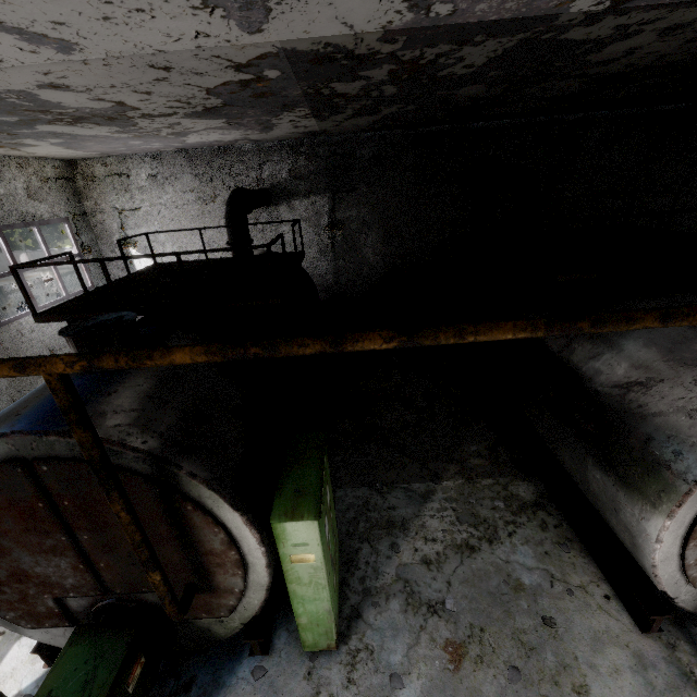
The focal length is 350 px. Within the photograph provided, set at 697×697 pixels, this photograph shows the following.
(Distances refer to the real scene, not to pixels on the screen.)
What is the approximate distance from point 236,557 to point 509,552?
4239mm

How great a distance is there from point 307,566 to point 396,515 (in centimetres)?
283

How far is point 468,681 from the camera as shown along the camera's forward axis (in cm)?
412

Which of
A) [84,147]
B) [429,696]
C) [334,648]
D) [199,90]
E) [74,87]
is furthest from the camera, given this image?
[84,147]

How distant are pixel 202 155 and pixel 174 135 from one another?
10.3 ft

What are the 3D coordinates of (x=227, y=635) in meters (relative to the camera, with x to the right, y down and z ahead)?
(-1.49, 3.53, 4.29)

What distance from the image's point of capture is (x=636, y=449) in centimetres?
393

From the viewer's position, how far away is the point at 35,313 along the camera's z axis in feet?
17.0

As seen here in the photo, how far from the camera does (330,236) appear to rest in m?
13.5

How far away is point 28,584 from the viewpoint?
12.3ft

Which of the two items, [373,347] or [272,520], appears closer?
[373,347]

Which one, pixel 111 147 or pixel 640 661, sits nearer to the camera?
pixel 640 661

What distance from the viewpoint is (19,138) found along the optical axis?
7992 millimetres

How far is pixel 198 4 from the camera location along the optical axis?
304 centimetres

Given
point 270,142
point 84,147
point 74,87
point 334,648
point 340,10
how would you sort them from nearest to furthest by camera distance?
point 340,10 < point 334,648 < point 74,87 < point 84,147 < point 270,142

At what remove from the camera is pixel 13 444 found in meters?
2.99

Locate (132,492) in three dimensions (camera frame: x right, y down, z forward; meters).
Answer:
(-1.98, 1.32, 3.19)

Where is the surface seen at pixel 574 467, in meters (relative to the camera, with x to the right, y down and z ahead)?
(3.31, 1.75, 5.11)

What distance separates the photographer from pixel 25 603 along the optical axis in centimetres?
389

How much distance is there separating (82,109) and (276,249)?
7837 millimetres

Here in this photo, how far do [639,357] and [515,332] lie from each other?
11.1ft

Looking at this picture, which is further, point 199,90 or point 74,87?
point 199,90

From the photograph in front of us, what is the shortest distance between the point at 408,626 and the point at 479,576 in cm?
129
